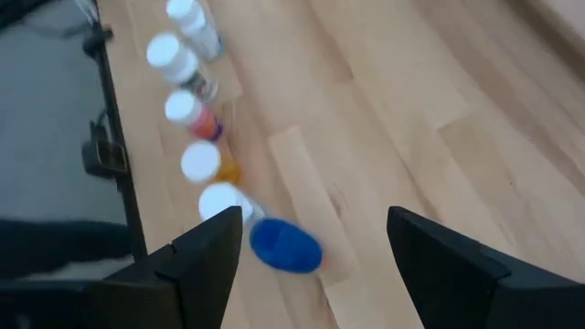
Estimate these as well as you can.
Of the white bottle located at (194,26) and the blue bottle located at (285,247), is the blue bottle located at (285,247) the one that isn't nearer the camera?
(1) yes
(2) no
2
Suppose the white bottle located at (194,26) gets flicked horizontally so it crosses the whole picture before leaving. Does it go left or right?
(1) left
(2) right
2
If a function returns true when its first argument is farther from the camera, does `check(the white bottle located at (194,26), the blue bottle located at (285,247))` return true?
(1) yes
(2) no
1
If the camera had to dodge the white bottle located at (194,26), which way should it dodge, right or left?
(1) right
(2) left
1
